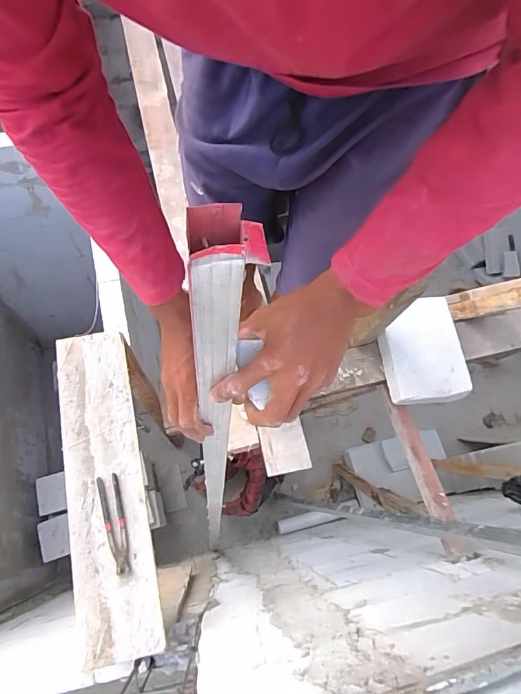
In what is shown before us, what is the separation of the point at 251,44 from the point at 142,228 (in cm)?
20.2

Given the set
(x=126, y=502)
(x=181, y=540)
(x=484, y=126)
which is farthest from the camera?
(x=181, y=540)

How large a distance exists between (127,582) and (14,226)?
5.649 feet

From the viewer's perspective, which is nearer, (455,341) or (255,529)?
(455,341)

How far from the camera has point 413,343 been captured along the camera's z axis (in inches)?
47.40

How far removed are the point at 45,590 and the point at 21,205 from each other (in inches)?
74.36

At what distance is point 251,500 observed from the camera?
7.851 feet

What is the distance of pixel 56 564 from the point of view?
222.1 centimetres

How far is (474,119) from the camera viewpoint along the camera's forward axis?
304mm

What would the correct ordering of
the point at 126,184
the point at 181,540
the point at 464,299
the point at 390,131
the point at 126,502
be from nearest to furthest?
the point at 126,184, the point at 390,131, the point at 126,502, the point at 464,299, the point at 181,540

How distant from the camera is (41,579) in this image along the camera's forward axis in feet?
6.936

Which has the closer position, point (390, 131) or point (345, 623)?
point (390, 131)

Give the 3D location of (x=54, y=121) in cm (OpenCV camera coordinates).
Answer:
(-16.7, -18.2, 32.8)

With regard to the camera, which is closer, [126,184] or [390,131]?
[126,184]

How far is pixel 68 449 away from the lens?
1013mm

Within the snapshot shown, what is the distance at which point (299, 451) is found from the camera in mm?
1092

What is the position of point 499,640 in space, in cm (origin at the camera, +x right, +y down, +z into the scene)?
(35.7, 44.3, 67.2)

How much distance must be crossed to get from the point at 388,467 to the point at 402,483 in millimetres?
141

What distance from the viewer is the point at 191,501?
276.1cm

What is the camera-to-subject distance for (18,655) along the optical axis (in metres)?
1.355

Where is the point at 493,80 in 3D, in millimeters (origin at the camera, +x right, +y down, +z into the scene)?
(157, -181, 298)

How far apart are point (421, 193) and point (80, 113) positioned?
0.284 metres

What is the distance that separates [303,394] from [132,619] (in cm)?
81.8
